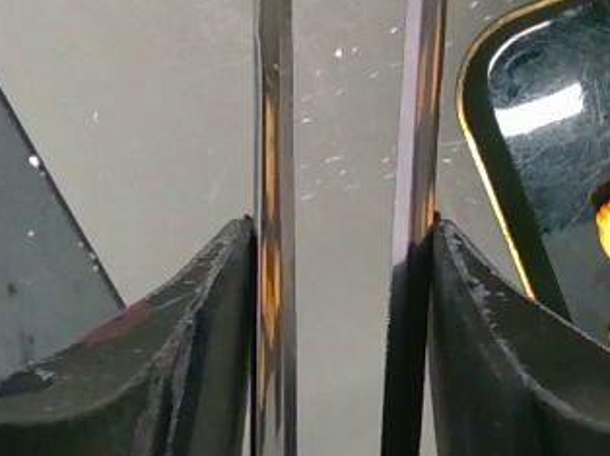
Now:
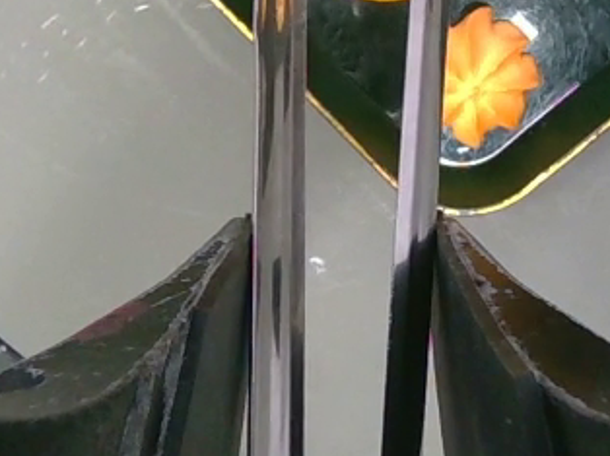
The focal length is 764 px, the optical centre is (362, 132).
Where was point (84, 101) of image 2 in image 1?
[331, 229]
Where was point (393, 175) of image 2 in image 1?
hidden
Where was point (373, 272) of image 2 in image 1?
hidden
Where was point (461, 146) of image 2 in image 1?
out of view
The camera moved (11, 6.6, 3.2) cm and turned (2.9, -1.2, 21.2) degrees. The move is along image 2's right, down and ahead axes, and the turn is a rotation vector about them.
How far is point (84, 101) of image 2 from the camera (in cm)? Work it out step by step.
Same point in image 1: (331, 229)
Lens distortion: small
Corrected for the turn = (331, 229) rotated by (-2.9, 1.2, -21.2) degrees = (391, 269)
Disparity in x = 391 - 84 = 307 px
Pixels from centre = 391 - 362 = 29 px
Depth = (focal length * move right - pixels from centre * move ahead) / disparity = (764 * 11 - 29 * 3.2) / 307 = (8404 - 92.8) / 307 = 8311.2 / 307 = 27.1 cm
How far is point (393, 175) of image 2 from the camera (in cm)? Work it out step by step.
Same point in image 1: hidden, so can't triangulate
Depth ~ 24.6 cm
